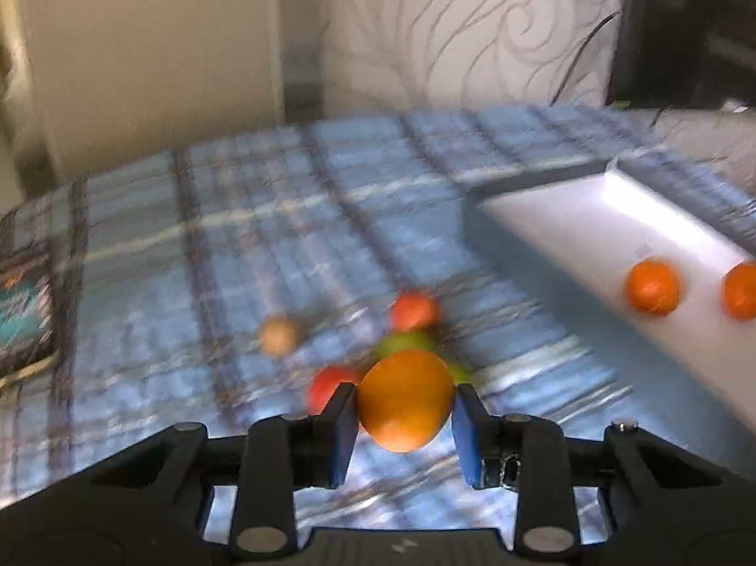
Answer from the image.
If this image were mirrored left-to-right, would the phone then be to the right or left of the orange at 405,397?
Right.
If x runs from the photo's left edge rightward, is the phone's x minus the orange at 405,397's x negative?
Yes.
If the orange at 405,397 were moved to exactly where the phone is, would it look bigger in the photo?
No.
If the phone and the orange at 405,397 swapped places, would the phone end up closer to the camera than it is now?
Yes.
